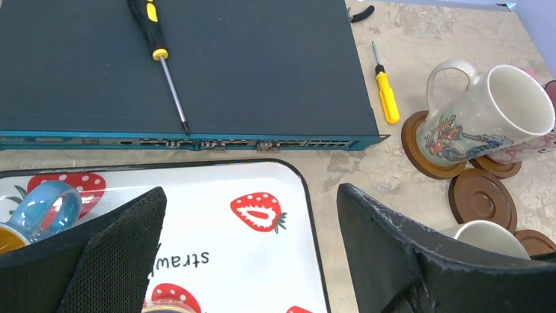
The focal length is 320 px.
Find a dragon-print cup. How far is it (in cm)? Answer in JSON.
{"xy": [500, 114], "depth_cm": 34.5}
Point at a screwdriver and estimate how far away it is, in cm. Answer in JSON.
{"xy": [141, 4], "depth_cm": 36.9}
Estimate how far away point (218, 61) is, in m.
0.396
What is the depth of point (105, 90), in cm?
34.2
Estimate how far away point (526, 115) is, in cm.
38.6
